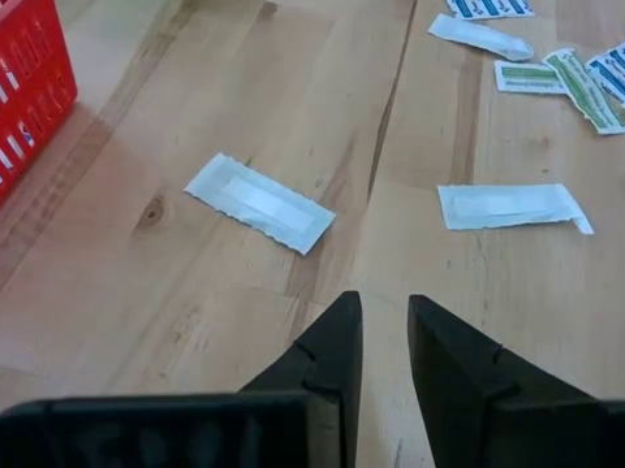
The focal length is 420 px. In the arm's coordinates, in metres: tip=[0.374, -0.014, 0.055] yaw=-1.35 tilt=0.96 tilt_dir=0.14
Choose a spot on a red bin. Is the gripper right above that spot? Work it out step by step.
Red bin: pixel (3, 86)
Spot straight below the gripper: (365, 365)
Error right in the image ≈ -0.132 m
Error up in the image ≈ 0.081 m
Image right, in the arm's axes = (cos(yaw), sin(yaw)) = (cos(-1.35), sin(-1.35)) = (0.219, -0.976)
Image up, in the arm's axes = (-sin(yaw), cos(yaw)) = (0.976, 0.219)
Move = error right · image right + error up · image up = -0.132 · (0.219, -0.976) + 0.081 · (0.976, 0.219) = (0.050, 0.147) m
Target = tip + move = (0.374, -0.014) + (0.050, 0.147) = (0.424, 0.133) m
Distance to move = √(0.050² + 0.147²) = 0.155 m
Lined up (within 0.02 m)? 0.155 ≥ 0.02, so no
